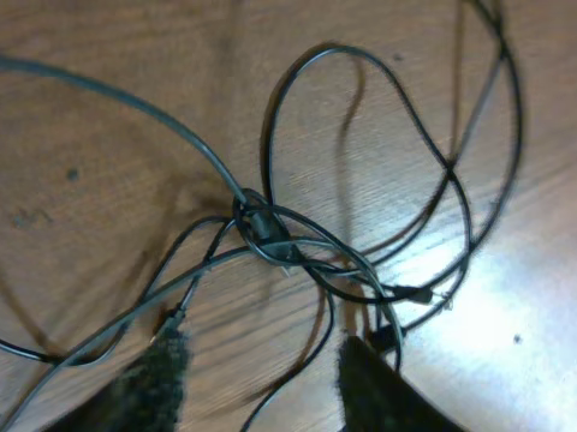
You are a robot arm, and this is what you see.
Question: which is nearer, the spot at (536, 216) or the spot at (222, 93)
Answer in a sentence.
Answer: I'd say the spot at (222, 93).

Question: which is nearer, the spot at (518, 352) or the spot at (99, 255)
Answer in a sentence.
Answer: I'd say the spot at (99, 255).

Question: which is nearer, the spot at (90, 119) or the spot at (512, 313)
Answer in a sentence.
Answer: I'd say the spot at (90, 119).

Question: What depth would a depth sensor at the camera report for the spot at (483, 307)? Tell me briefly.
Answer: Roughly 286mm from the viewpoint.

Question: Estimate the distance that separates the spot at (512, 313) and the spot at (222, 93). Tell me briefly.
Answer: Looks like 263mm.

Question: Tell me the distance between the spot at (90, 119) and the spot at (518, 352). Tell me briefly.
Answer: Estimated: 335mm.

